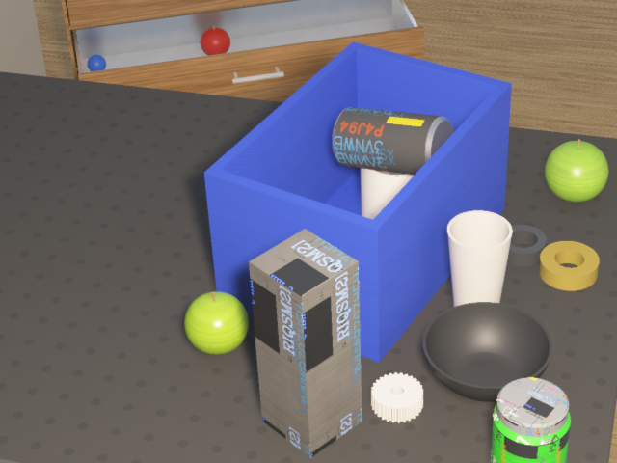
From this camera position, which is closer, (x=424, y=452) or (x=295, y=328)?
(x=295, y=328)

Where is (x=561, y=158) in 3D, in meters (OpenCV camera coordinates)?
(0.290, -0.083, 1.551)

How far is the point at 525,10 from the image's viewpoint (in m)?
3.901

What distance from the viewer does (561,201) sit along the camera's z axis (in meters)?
1.588

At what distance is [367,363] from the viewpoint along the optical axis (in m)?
1.380

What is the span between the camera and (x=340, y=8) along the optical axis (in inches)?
124.78

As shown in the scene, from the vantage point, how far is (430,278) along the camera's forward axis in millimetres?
1436

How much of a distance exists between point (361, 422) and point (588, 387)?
230 millimetres

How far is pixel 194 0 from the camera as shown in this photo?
119.38 inches

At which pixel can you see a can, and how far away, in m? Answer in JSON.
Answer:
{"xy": [388, 139], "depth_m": 1.446}

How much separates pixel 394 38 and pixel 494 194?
58.48 inches

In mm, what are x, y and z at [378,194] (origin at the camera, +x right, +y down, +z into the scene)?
(78, -42, 1521)

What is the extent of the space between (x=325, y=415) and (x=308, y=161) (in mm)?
366

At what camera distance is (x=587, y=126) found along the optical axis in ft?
11.163

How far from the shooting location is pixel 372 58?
154.7 centimetres

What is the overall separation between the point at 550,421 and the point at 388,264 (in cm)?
24.5

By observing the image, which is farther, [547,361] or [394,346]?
[394,346]

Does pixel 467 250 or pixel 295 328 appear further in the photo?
pixel 467 250

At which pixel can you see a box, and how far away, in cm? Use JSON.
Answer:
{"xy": [308, 340], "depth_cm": 119.2}
